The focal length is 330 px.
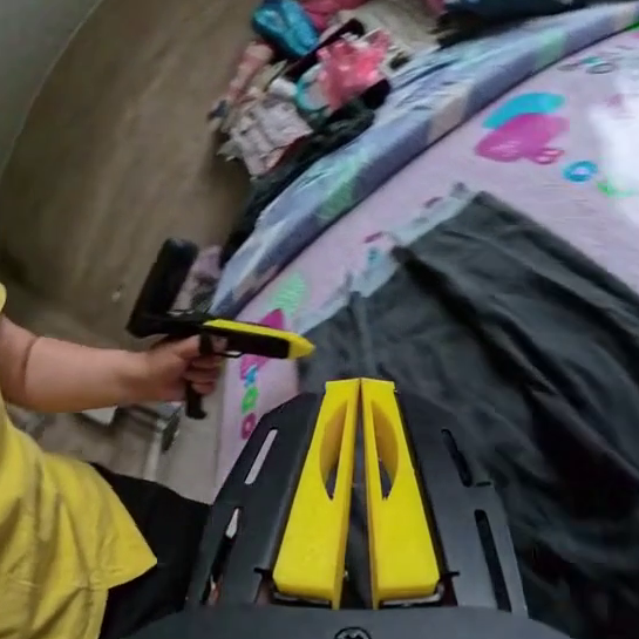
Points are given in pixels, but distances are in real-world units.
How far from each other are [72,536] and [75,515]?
0.031m

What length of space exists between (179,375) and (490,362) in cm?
30.6

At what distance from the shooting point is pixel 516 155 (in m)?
0.362

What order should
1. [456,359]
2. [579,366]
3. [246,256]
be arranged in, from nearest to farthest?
[579,366] → [456,359] → [246,256]

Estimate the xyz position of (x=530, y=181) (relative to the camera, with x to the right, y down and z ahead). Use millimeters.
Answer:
(228, -166, 315)

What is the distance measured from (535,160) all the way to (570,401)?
0.318 m

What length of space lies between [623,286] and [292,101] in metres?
1.591

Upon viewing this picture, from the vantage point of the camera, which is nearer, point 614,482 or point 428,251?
point 614,482

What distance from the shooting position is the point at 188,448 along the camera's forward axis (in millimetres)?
2276

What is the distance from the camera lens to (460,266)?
0.299m

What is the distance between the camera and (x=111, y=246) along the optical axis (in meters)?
2.537

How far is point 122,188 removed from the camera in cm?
228.8

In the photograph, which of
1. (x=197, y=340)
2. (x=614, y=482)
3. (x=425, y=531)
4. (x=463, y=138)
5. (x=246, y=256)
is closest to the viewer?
(x=425, y=531)

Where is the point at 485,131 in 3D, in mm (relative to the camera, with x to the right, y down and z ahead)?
(252, -311, 454)

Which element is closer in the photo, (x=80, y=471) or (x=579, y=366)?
(x=579, y=366)

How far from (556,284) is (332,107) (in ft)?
4.386

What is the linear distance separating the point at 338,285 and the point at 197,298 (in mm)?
2501

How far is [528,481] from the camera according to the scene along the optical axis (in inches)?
5.95

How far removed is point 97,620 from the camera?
0.766 ft

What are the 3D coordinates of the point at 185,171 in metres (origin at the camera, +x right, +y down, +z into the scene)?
(-0.987, -1.115, 2.296)

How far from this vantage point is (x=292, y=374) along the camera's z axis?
430 millimetres

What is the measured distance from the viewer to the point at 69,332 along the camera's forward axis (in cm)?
272.7

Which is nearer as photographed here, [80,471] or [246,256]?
[80,471]
